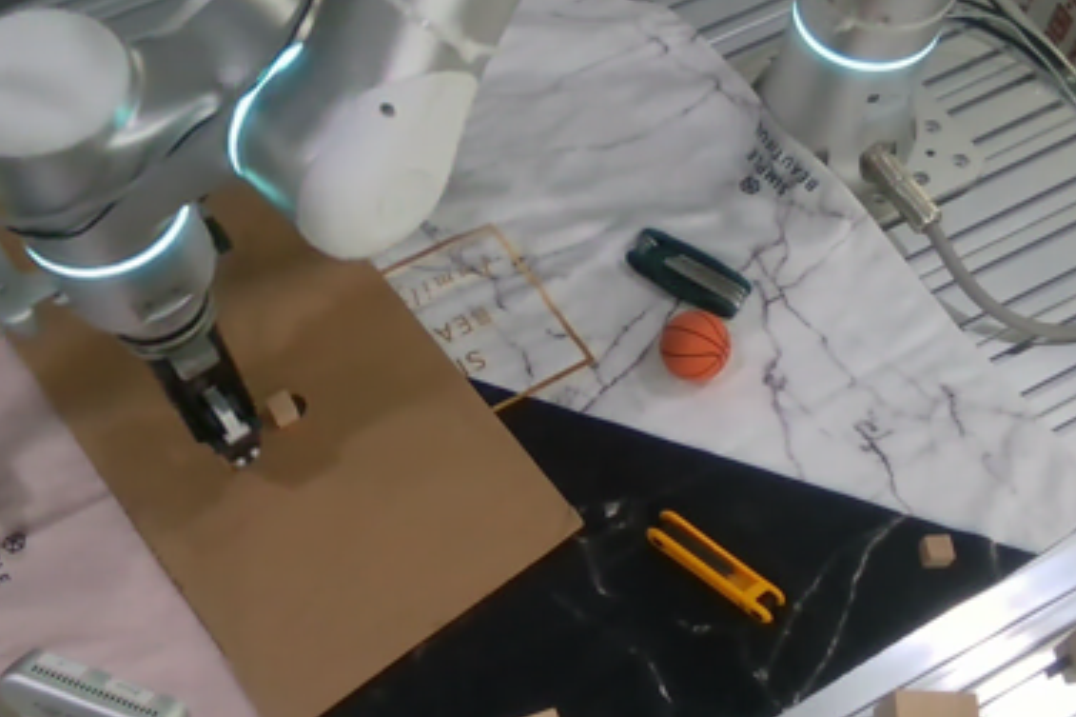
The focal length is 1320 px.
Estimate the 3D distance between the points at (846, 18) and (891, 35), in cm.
3.9
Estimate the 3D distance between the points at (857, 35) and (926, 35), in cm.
5.9
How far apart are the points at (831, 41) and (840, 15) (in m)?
0.03
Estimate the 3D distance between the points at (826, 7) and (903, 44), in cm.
7.0
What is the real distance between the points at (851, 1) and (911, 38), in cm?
6.5
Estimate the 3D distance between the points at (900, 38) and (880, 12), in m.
0.04
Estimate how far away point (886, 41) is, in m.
1.05
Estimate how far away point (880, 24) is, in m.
1.04
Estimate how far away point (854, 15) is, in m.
1.04
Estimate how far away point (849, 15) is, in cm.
104.1
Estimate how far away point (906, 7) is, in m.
1.02
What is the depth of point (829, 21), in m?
1.06
